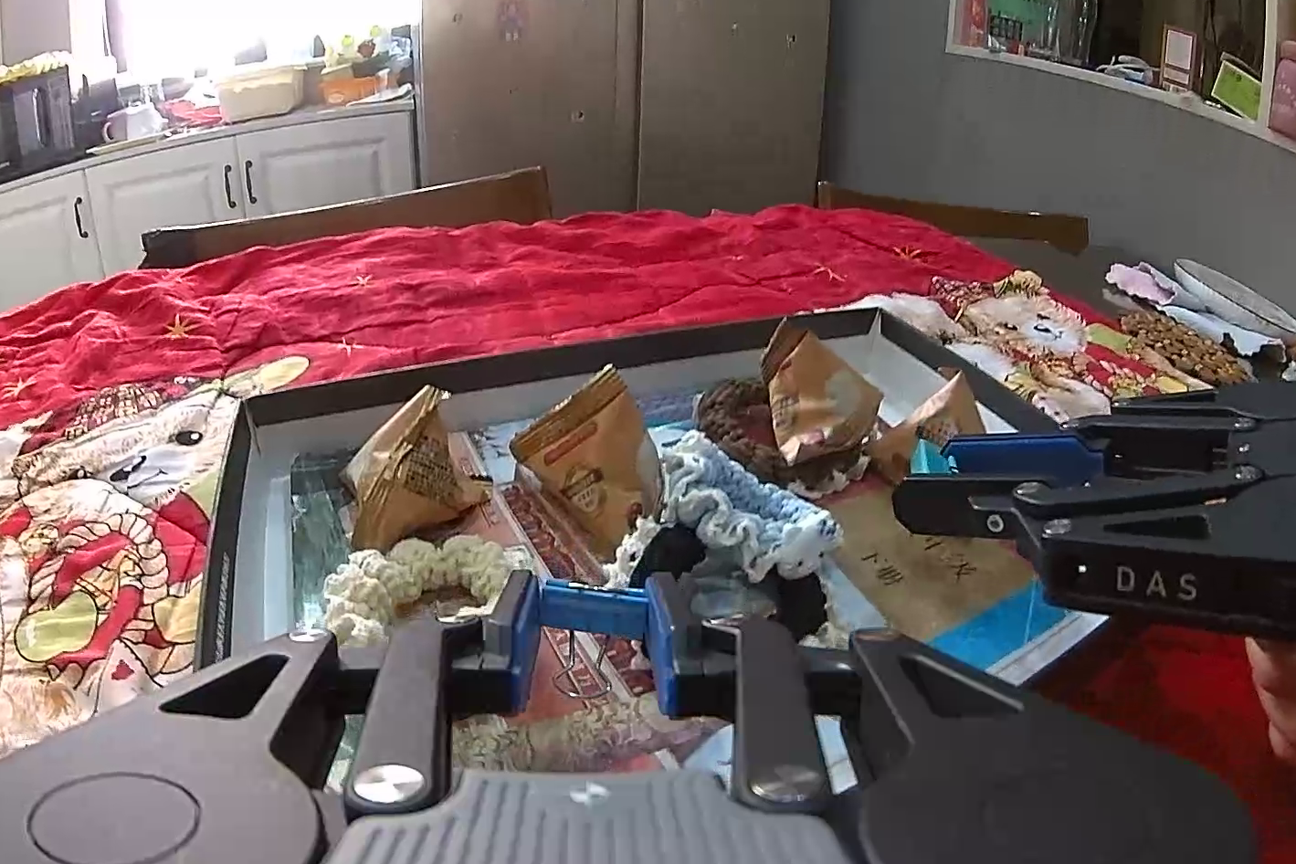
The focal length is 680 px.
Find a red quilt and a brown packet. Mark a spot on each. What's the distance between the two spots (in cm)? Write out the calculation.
Red quilt: at (38, 500), depth ~ 24.5 cm
Brown packet: at (591, 451), depth ~ 22.7 cm
Difference across the image ~ 26.6 cm
Depth difference = 24.5 - 22.7 = 1.8 cm
Straight-line distance = sqrt(difference across the image**2 + depth difference**2) = sqrt(26.6**2 + 1.8**2) = 26.7 cm
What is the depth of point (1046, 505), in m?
0.14
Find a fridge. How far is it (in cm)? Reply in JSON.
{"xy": [626, 6], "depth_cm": 120.2}
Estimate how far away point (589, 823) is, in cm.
5.4
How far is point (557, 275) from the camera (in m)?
0.45
